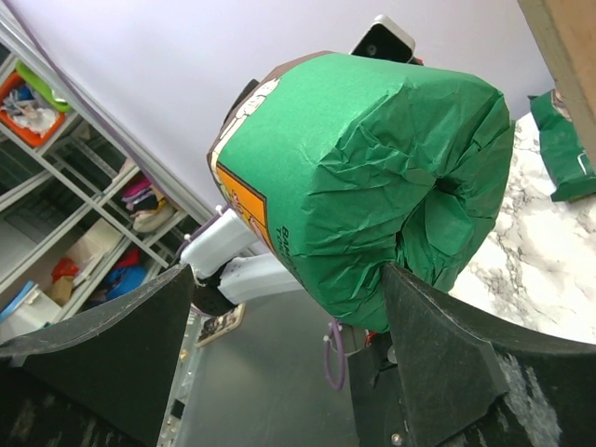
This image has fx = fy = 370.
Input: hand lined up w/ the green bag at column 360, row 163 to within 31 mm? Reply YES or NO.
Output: NO
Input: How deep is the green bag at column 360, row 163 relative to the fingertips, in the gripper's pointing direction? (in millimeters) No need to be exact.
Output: 9
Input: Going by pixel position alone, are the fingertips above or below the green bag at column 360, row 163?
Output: below
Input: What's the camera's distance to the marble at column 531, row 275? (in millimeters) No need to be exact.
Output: 418
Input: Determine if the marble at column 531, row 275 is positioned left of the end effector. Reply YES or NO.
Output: NO
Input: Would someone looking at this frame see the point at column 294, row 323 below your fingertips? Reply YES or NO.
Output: YES
